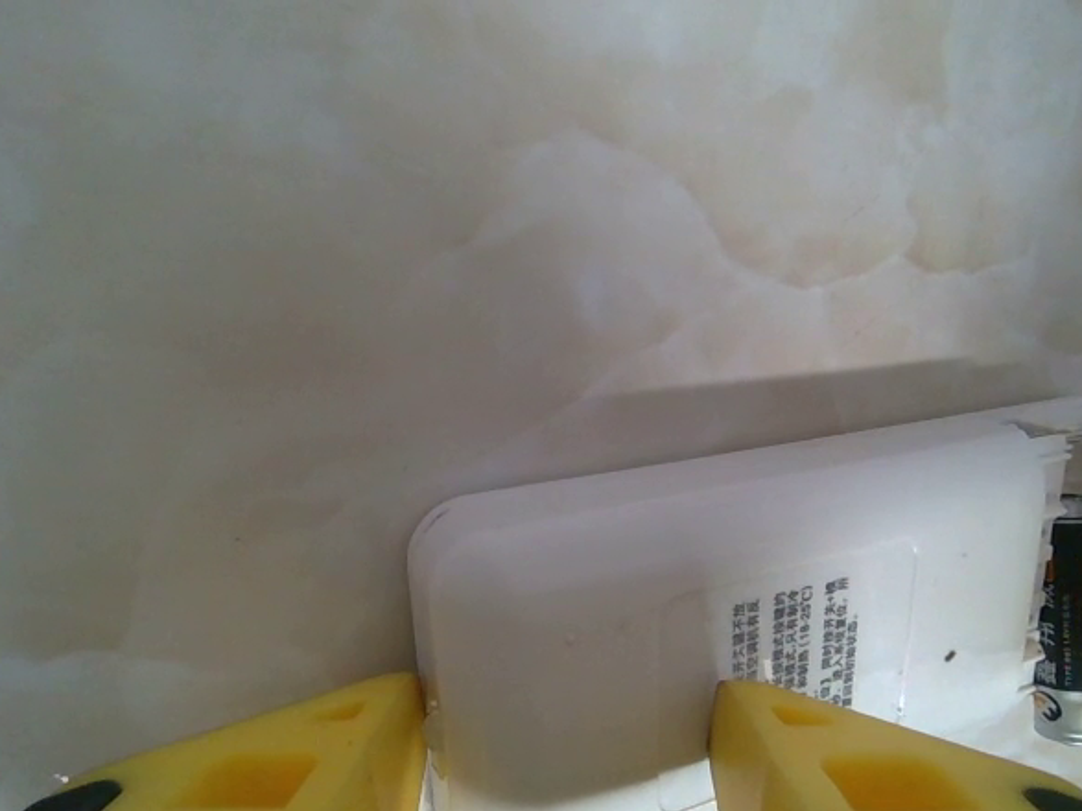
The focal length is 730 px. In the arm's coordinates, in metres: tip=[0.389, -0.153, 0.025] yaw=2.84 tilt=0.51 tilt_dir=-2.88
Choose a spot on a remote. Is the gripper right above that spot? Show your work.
Remote: pixel (725, 590)
Spot straight below the gripper: (571, 713)
Error right in the image ≈ 0.017 m
Error up in the image ≈ 0.017 m
Image right, in the arm's axes = (cos(yaw), sin(yaw)) = (cos(2.84), sin(2.84)) = (-0.955, 0.297)
Image up, in the arm's axes = (-sin(yaw), cos(yaw)) = (-0.297, -0.955)
Move = error right × image right + error up × image up = 0.017 × (-0.955, 0.297) + 0.017 × (-0.297, -0.955) = (-0.021, -0.011) m
New position = tip + move = (0.389, -0.153) + (-0.021, -0.011) = (0.368, -0.164) m
Distance to move = √((-0.021)² + (-0.011)²) = 0.024 m
Lined up (within 0.02 m)? 0.024 ≥ 0.02, so no
